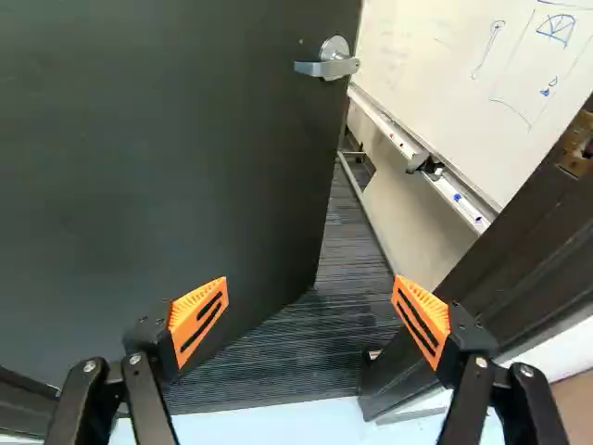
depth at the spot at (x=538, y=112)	51.0 centimetres.
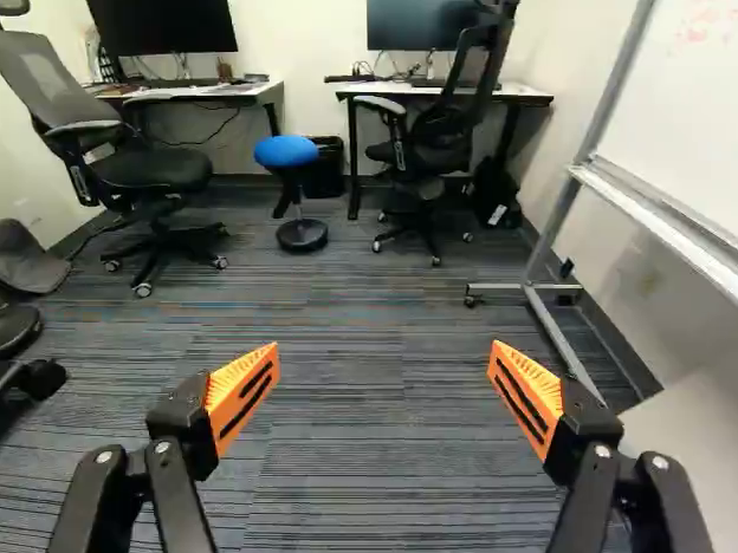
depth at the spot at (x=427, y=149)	137.4 centimetres.
